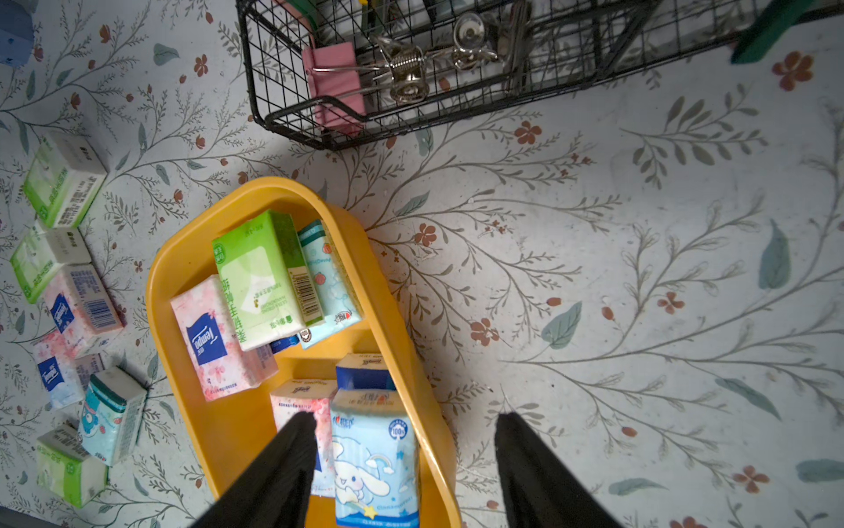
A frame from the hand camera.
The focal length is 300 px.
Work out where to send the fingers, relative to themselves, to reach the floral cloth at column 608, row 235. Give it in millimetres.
125 to the right, 16 up, 112 forward
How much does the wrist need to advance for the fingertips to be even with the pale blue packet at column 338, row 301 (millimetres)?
113
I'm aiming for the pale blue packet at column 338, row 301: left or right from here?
left
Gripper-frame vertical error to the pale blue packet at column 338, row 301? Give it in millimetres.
32 down
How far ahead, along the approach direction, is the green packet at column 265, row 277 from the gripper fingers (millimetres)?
100
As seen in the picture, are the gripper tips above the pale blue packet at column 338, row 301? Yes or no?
no
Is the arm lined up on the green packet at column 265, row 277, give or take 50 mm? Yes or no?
no
